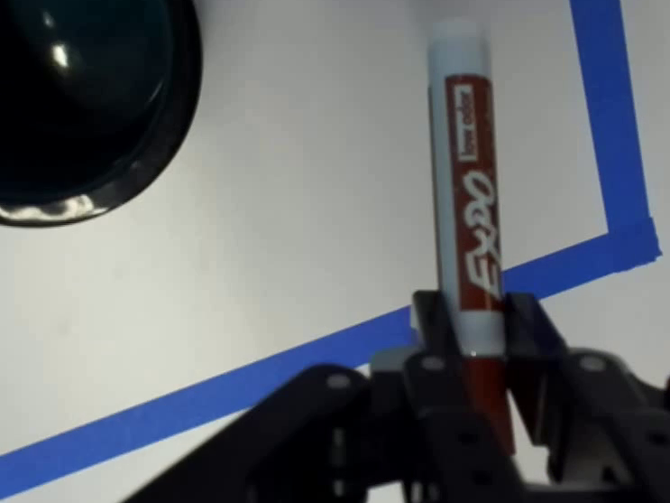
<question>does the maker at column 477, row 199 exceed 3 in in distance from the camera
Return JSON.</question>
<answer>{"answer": true}</answer>
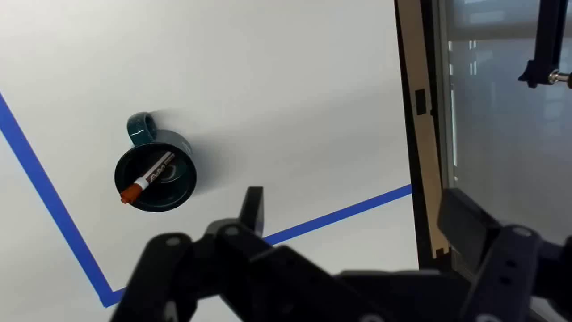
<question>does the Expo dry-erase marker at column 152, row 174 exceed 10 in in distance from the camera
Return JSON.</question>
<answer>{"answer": true}</answer>
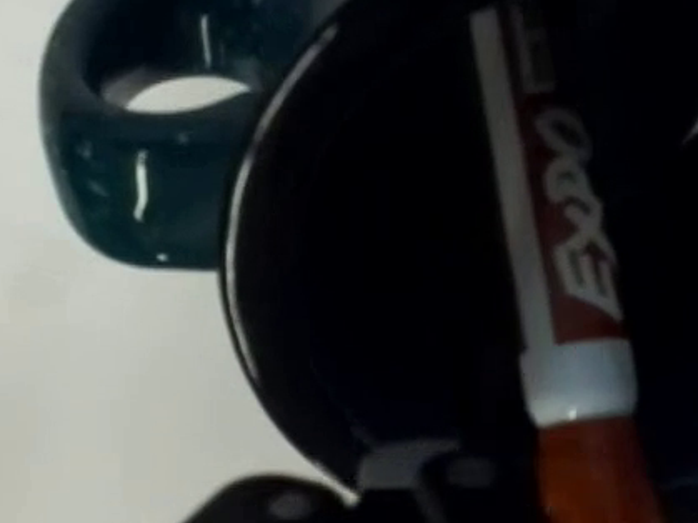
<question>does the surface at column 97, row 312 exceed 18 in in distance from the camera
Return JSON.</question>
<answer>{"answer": false}</answer>
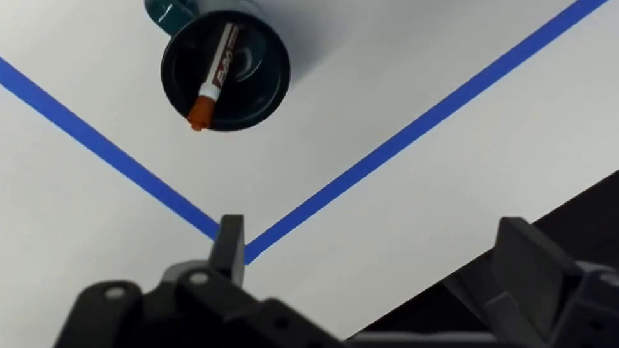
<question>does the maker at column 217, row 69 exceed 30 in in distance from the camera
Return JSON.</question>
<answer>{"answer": false}</answer>
